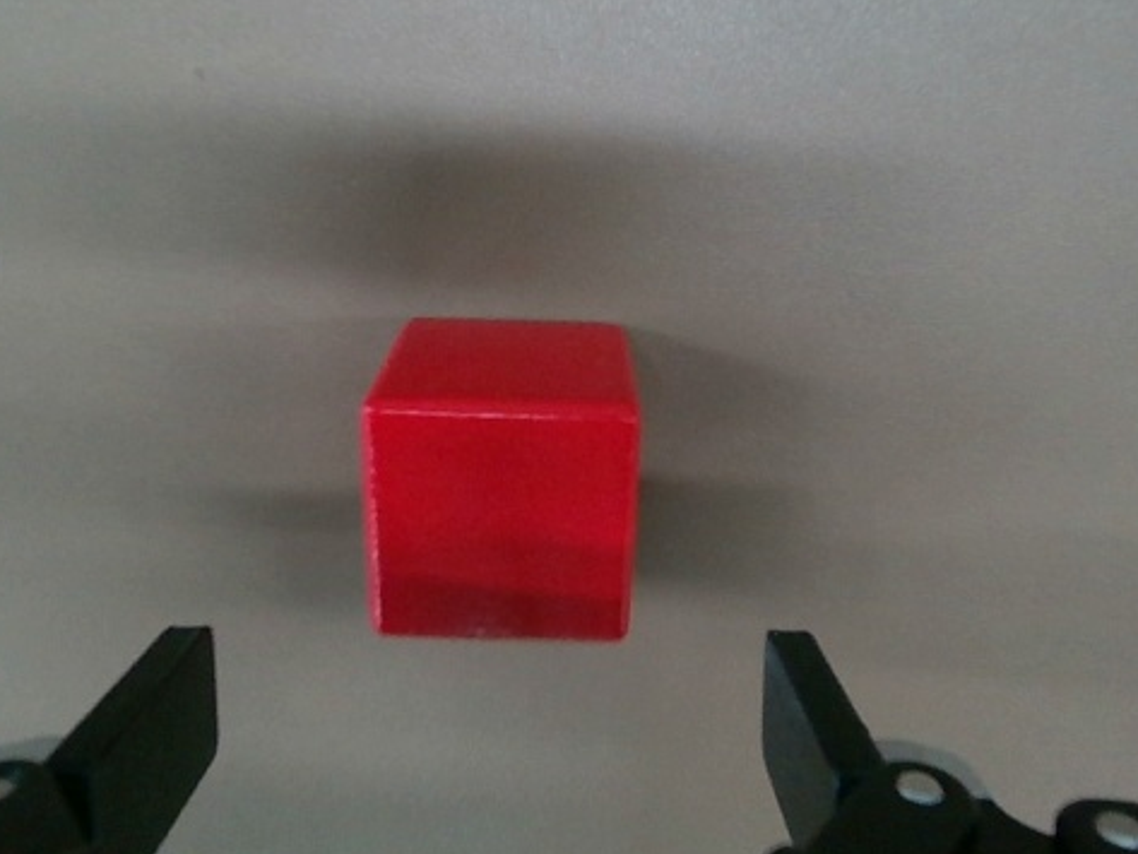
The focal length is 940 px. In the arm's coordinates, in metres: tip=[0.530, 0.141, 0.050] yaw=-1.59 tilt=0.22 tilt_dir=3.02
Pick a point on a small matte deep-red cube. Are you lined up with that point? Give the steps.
Small matte deep-red cube: at (499, 422)
Spot straight below the gripper: (496, 617)
Offset right in the picture ≈ 0.001 m
Offset up in the picture ≈ 0.039 m
Picture right, in the arm's axes = (cos(yaw), sin(yaw)) = (cos(-1.59), sin(-1.59)) = (-0.019, -1.000)
Picture up, in the arm's axes = (-sin(yaw), cos(yaw)) = (1.000, -0.019)
Move = offset right × picture right + offset up × picture up = 0.001 × (-0.019, -1.000) + 0.039 × (1.000, -0.019) = (0.039, -0.002) m
Target = tip + move = (0.530, 0.141) + (0.039, -0.002) = (0.569, 0.139) m
Length of the move = √(0.039² + (-0.002)²) = 0.039 m
Lined up (within 0.02 m)? 0.039 ≥ 0.02, so no
